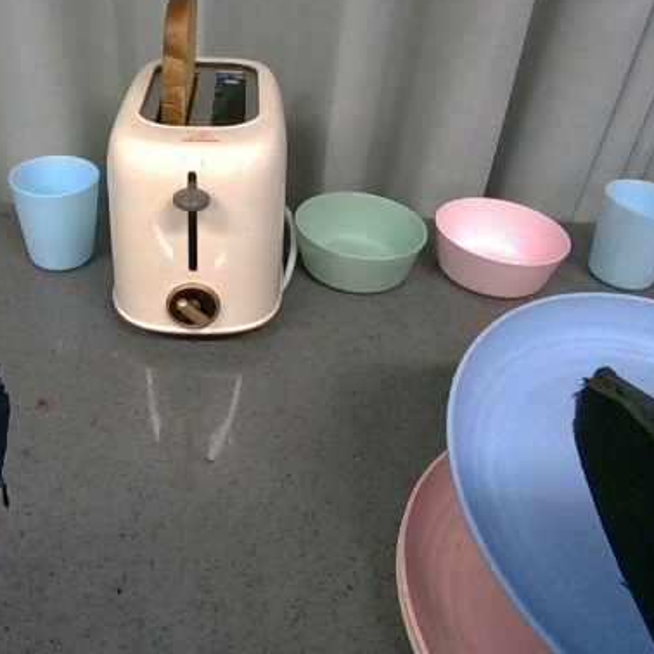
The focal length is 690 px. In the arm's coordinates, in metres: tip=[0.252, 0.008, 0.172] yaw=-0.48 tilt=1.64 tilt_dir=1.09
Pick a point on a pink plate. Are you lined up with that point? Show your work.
Pink plate: at (454, 585)
Where the gripper would land if lowered straight down: below the image
Gap right in the image ≈ 0.121 m
Gap up in the image ≈ 0.167 m
Image right, in the arm's axes = (cos(yaw), sin(yaw)) = (cos(-0.48), sin(-0.48)) = (0.887, -0.462)
Image up, in the arm's axes = (-sin(yaw), cos(yaw)) = (0.462, 0.887)
Move = gap right × image right + gap up × image up = 0.121 × (0.887, -0.462) + 0.167 × (0.462, 0.887) = (0.184, 0.092) m
Target = tip + move = (0.252, 0.008) + (0.184, 0.092) = (0.436, 0.100) m
Distance to move = √(0.184² + 0.092²) = 0.206 m
Lined up (within 0.02 m)? 0.206 ≥ 0.02, so no
